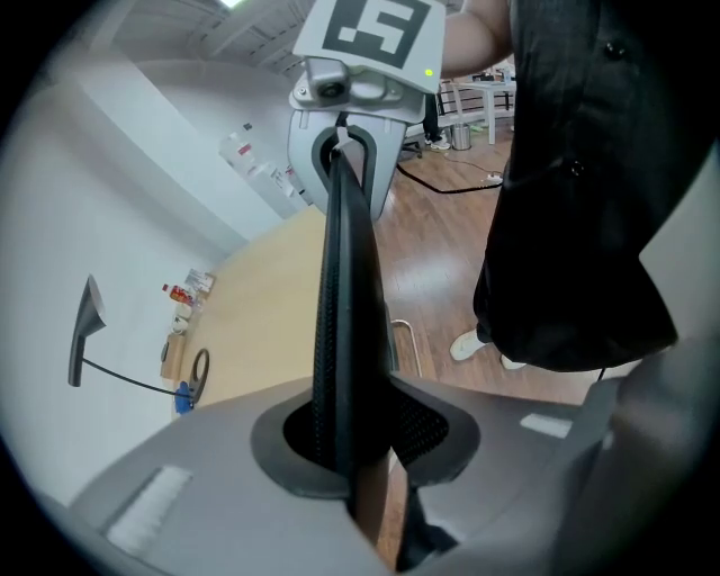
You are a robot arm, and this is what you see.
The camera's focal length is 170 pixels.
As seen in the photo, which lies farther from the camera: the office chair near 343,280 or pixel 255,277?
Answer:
pixel 255,277
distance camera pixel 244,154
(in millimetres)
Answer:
around 1240 millimetres
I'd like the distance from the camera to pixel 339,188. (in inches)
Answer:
around 4.4 inches
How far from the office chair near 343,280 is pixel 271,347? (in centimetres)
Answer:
around 39.1 centimetres
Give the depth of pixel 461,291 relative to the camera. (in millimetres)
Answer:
around 975 millimetres
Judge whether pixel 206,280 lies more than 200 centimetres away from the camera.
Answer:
no
